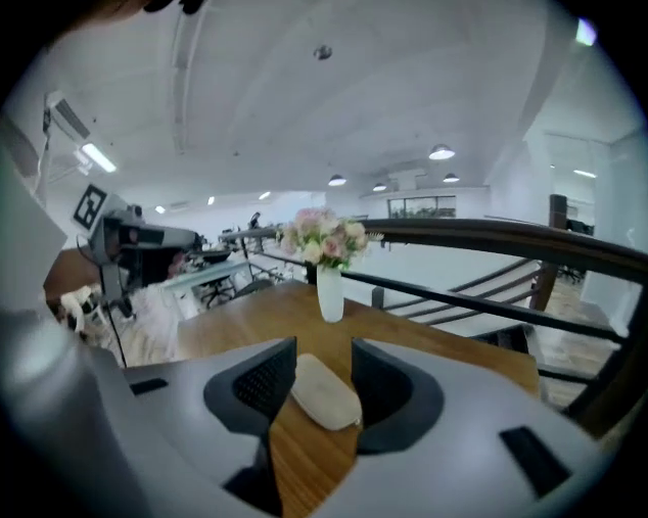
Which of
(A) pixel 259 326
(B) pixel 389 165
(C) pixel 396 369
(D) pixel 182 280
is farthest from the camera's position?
(B) pixel 389 165

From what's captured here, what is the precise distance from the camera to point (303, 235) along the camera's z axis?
32.2 cm

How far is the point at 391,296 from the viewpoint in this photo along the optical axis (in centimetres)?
206.8

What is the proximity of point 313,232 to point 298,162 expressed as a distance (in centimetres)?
468.1

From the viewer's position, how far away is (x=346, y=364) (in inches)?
11.69

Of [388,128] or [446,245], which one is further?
[388,128]

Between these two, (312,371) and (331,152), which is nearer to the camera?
(312,371)

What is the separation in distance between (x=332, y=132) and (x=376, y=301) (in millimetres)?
3842

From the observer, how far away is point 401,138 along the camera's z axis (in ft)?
10.200

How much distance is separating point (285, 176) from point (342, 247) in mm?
4594

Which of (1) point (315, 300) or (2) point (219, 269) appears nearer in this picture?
(1) point (315, 300)

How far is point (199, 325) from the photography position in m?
0.446

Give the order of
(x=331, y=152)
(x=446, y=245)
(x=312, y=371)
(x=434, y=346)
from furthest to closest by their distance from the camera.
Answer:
(x=331, y=152) > (x=446, y=245) > (x=434, y=346) > (x=312, y=371)

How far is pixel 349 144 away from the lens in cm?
364.1

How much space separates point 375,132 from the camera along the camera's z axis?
3046 millimetres

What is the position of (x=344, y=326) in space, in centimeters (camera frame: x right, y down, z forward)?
(6.1, 19.5, 42.1)

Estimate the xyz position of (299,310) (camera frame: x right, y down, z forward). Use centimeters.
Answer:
(-8.6, 18.3, 53.1)

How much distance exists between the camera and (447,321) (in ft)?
4.683

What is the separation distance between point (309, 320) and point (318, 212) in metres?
0.327

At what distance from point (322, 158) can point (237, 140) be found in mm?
2495

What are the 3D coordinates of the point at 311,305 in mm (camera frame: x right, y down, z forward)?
(-47, 172, 548)

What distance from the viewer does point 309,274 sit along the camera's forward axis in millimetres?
876

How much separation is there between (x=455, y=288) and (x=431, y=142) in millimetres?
3898
